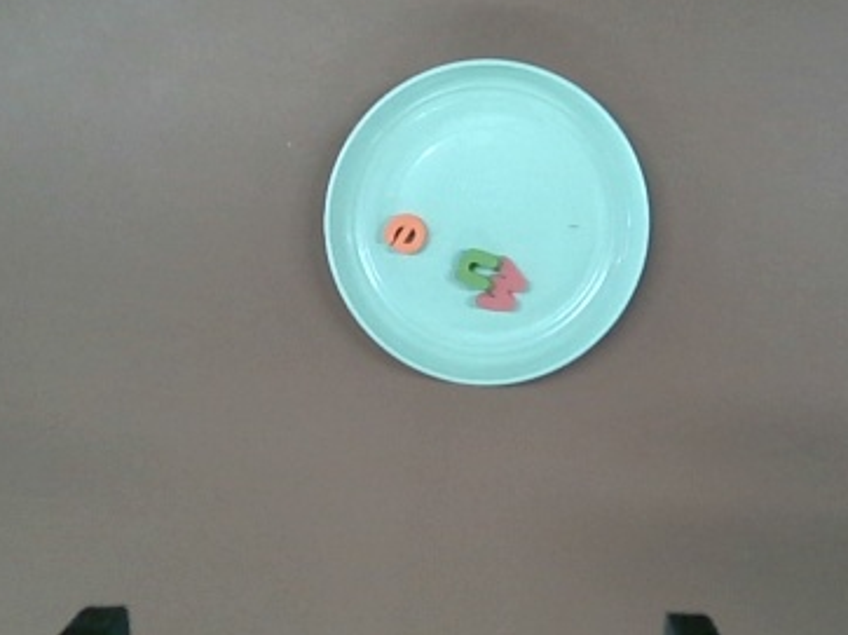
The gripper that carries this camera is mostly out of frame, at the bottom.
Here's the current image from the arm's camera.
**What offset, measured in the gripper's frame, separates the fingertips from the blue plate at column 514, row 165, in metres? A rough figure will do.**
0.05 m right, 0.10 m up and 0.42 m forward

